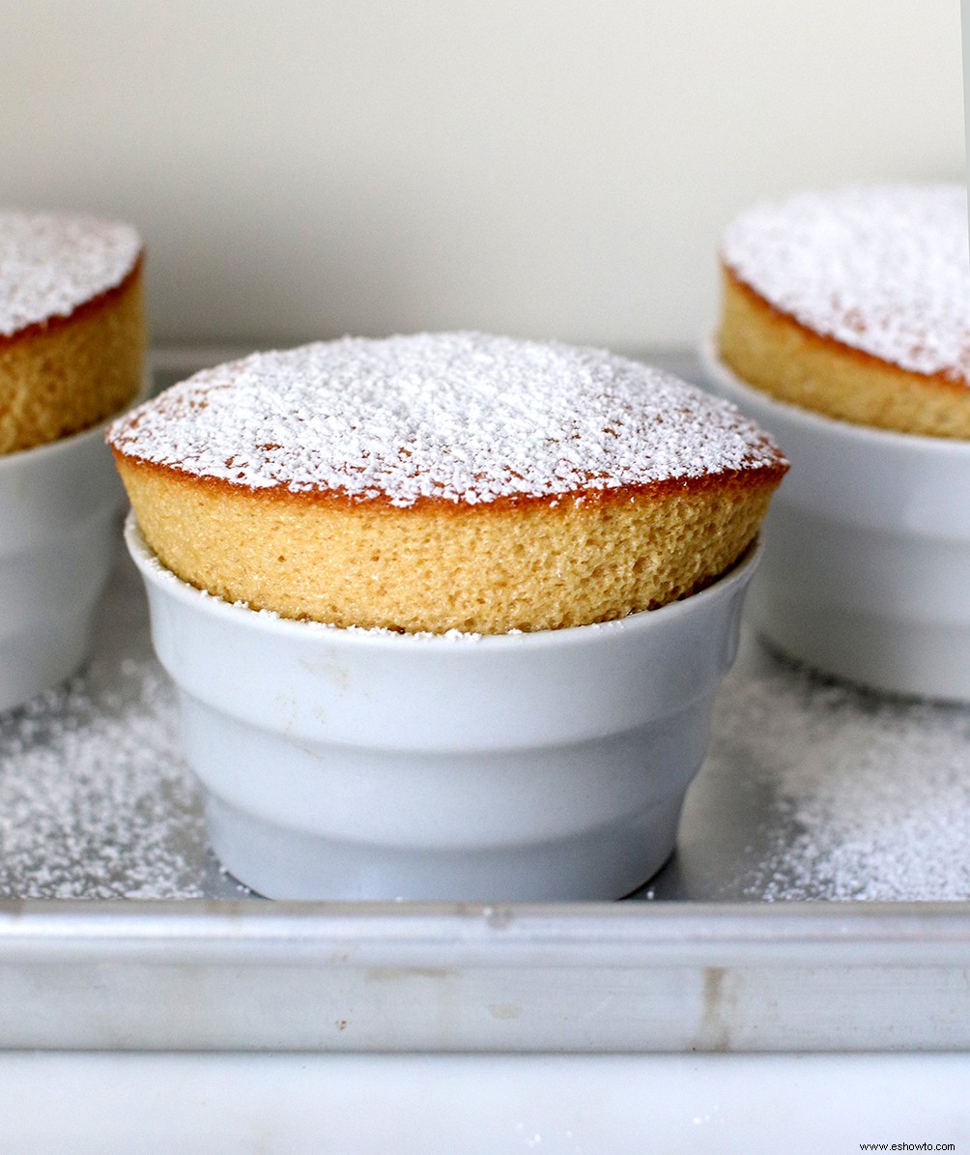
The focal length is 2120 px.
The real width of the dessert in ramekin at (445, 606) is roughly 3.4in.
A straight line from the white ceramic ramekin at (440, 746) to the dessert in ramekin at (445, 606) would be 0.8in long.
